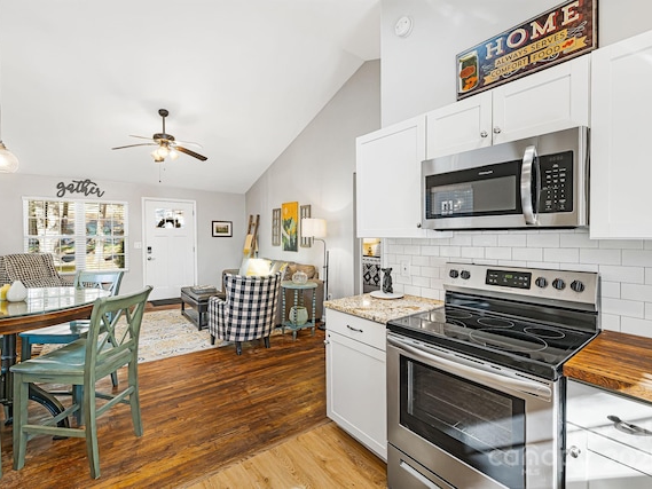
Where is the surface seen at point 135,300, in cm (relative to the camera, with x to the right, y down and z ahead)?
(-117, 34, 202)

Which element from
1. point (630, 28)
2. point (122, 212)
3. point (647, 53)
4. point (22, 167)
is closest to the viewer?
point (647, 53)

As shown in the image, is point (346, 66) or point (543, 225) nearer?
point (543, 225)

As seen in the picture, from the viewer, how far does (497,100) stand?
5.25 ft

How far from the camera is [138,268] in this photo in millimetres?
6398

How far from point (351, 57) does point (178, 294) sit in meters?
5.53

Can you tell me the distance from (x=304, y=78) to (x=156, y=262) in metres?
4.63

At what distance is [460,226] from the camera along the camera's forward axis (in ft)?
5.71

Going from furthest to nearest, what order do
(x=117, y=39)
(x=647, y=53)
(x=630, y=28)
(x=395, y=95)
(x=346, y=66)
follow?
1. (x=346, y=66)
2. (x=117, y=39)
3. (x=395, y=95)
4. (x=630, y=28)
5. (x=647, y=53)

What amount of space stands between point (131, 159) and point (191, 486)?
535 cm

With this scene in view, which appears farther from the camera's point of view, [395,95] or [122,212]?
[122,212]

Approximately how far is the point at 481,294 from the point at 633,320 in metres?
0.64

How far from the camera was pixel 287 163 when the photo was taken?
19.8ft

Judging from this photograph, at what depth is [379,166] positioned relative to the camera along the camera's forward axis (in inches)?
85.9

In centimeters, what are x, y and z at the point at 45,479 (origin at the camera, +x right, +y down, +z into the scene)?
(-154, 129, 180)

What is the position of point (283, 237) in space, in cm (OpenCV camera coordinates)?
(-79, -13, 613)

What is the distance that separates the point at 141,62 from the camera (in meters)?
3.64

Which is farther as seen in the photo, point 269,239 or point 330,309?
point 269,239

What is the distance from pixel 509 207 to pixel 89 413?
2429 mm

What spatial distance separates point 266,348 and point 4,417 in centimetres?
220

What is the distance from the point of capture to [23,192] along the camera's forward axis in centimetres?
540

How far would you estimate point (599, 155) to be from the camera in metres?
1.28

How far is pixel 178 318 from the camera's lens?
512 cm
